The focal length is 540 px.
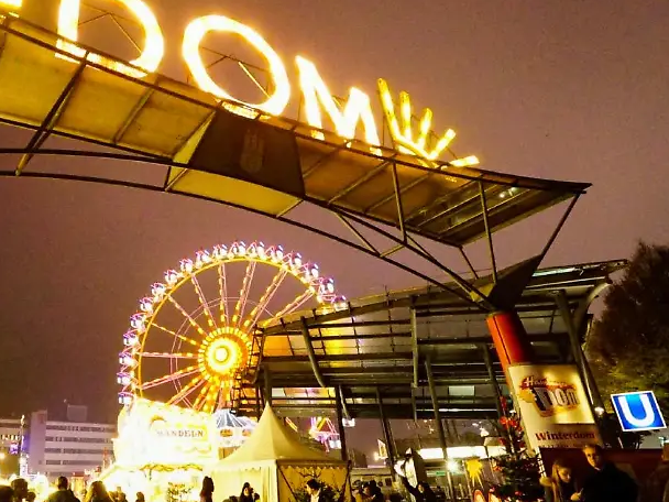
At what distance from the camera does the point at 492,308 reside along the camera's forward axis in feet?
33.9

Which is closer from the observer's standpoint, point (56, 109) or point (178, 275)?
point (56, 109)

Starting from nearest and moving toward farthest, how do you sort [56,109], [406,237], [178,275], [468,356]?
[56,109], [406,237], [468,356], [178,275]

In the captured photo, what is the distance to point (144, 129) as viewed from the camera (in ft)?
22.2

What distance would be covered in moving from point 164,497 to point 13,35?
706 inches

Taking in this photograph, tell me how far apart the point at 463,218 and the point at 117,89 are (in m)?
6.72

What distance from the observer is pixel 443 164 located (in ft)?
30.0

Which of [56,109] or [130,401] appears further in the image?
[130,401]

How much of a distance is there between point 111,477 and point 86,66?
20.5 metres

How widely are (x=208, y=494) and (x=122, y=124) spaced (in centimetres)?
896

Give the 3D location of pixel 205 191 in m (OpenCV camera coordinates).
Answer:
(-1.79, -0.83, 7.28)

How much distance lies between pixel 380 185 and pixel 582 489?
487cm

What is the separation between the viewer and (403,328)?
18.8 m

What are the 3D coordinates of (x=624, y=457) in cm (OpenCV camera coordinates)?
(369, 288, 899)

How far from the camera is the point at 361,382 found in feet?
75.8

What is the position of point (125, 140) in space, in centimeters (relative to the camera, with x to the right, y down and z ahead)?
(-276, -150, 683)

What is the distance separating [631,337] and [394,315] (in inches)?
592

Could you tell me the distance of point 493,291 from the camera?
33.8 ft

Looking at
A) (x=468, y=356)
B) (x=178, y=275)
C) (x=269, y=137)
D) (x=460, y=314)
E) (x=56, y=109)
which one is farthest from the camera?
(x=178, y=275)

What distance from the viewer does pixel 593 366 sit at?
102 ft

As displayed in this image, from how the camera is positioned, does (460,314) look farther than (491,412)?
No

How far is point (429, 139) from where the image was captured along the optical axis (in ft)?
35.1

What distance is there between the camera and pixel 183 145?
23.8ft
